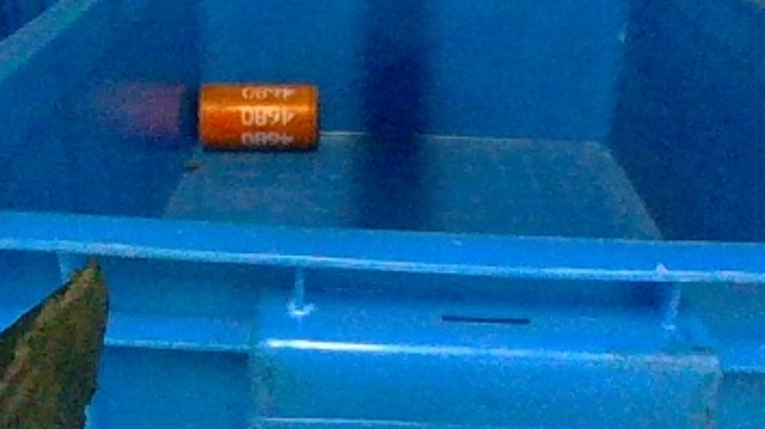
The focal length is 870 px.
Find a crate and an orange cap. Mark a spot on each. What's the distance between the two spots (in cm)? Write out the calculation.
Crate: at (408, 258), depth: about 18.4 cm
Orange cap: at (256, 115), depth: about 58.4 cm
Offset in the image plane: about 8.2 cm
Depth offset = 58.4 - 18.4 = 40.0 cm
Distance = sqrt(offset in the image plane^2 + depth offset^2) = sqrt(8.2^2 + 40.0^2) = 40.8 cm
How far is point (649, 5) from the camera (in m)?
0.556
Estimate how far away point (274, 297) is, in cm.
19.5
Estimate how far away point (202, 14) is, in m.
0.591
